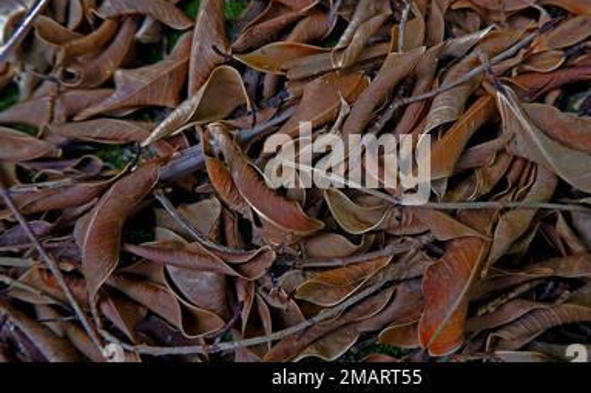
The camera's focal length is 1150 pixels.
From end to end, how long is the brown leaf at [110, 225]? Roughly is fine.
It's 125 millimeters long.
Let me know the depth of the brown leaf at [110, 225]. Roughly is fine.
It's about 1035 millimeters away.
